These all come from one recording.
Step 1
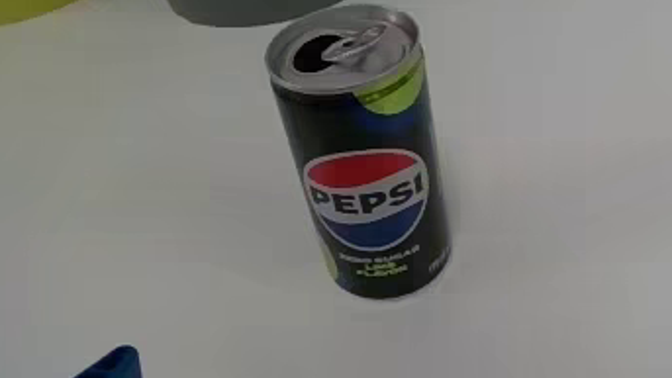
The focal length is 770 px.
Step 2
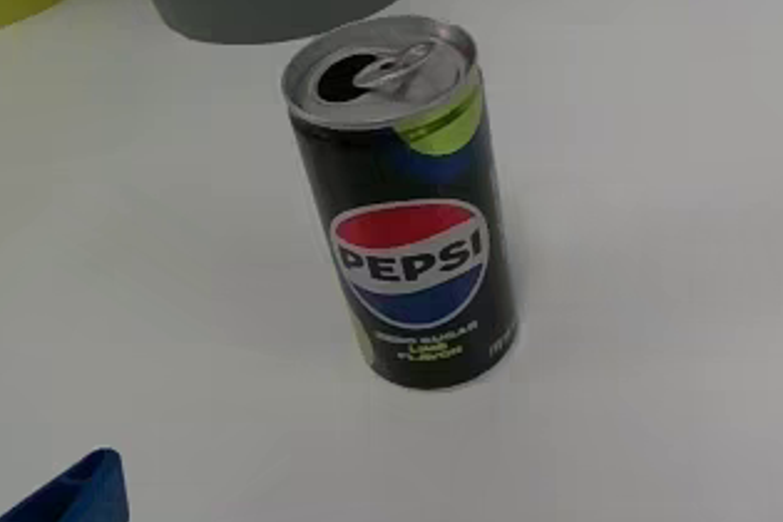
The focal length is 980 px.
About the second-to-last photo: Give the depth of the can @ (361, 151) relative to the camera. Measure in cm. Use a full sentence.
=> The can @ (361, 151) has a depth from the camera of 25.1 centimeters.
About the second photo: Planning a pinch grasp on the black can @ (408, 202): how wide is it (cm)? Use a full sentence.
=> Edge to edge, the black can @ (408, 202) spans 4.8 centimeters.
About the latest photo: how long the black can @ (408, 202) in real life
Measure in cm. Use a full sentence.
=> The estimate for the length of the black can @ (408, 202) is 11.2 centimeters.
